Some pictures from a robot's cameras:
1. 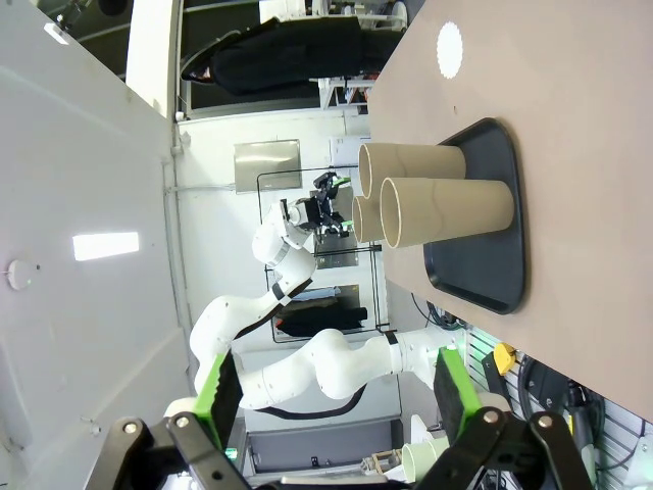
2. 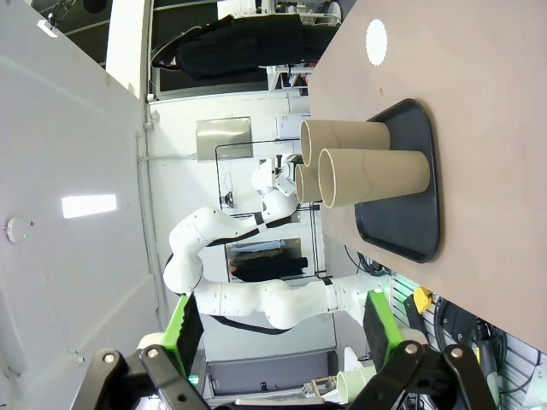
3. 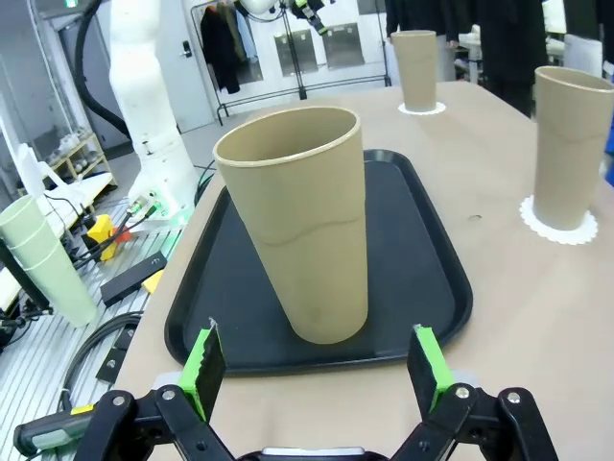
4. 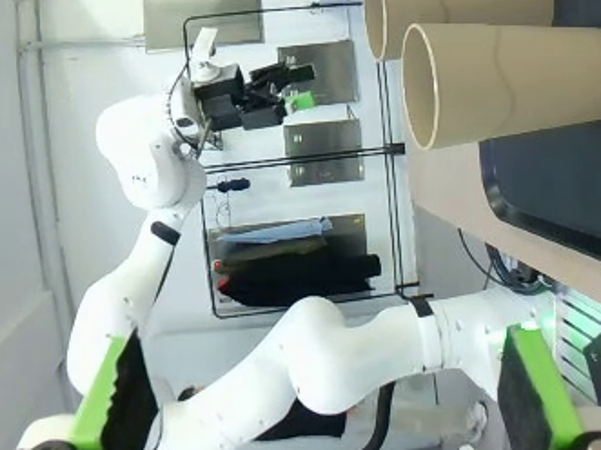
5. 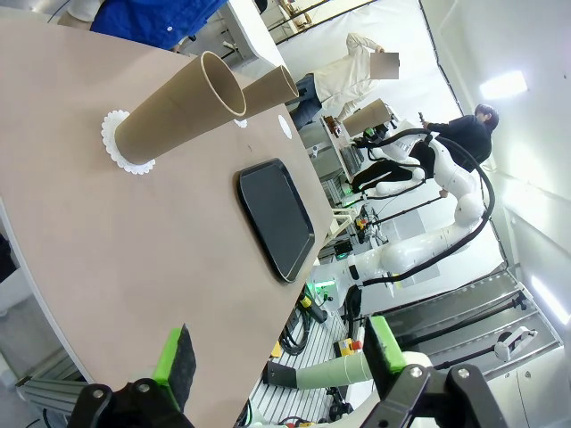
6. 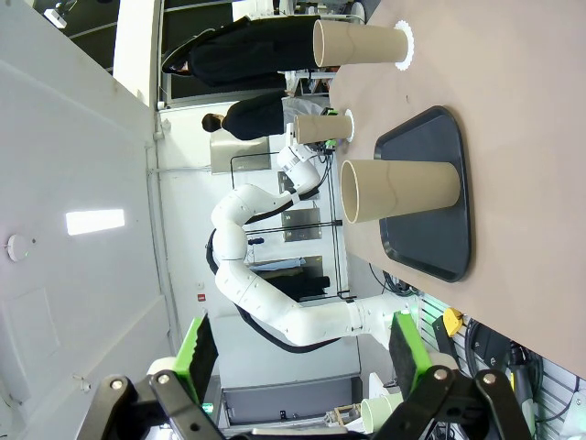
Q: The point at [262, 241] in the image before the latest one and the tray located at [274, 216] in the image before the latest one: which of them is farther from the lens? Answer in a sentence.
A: It would be the tray located at [274, 216] in the image before the latest one.
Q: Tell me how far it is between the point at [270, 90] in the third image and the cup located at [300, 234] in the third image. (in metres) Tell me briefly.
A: Looks like 3.999 metres.
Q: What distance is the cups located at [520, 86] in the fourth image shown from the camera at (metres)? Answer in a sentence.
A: The camera is 0.402 metres from the cups located at [520, 86] in the fourth image shown.
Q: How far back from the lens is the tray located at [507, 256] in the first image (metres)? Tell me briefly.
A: 0.455 metres from the camera.
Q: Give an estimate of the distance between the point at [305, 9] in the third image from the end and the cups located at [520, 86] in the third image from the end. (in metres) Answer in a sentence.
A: The distance is about 4.273 metres.
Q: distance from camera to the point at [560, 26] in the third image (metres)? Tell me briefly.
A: Somewhere near 1.876 metres.
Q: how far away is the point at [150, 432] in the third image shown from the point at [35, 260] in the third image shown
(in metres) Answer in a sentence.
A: I get 0.524 metres.
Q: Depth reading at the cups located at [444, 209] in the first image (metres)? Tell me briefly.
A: Roughly 0.410 metres from the viewpoint.
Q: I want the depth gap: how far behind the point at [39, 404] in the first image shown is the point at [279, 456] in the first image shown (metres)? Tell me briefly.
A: 2.820 metres more distance.
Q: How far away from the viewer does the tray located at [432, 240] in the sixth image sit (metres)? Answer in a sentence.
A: Its depth is about 0.525 metres.
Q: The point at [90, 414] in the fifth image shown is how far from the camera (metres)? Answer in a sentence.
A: The point at [90, 414] in the fifth image shown sits about 0.069 metres away.
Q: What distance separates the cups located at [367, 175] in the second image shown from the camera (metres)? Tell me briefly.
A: Close to 0.409 metres.
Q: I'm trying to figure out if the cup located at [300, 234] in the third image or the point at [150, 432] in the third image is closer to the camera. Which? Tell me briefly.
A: Looks like the point at [150, 432] in the third image.
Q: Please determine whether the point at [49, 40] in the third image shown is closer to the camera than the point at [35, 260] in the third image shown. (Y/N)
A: N
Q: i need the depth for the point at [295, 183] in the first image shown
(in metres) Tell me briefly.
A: Around 4.556 metres.
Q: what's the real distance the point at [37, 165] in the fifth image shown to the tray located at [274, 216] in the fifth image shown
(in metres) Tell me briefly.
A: Just about 0.546 metres.
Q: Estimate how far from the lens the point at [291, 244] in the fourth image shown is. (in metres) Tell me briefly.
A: Roughly 4.105 metres.
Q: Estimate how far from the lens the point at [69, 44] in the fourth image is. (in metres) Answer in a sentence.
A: That's 4.428 metres.
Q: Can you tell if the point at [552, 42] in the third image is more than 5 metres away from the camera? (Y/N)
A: N
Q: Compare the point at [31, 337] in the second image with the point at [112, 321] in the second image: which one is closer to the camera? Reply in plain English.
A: The point at [31, 337] in the second image, by the look of it.
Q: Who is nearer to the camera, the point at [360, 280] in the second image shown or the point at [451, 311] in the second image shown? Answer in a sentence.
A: The point at [451, 311] in the second image shown is nearer.
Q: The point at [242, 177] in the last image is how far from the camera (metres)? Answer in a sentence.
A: I'd estimate 4.534 metres.
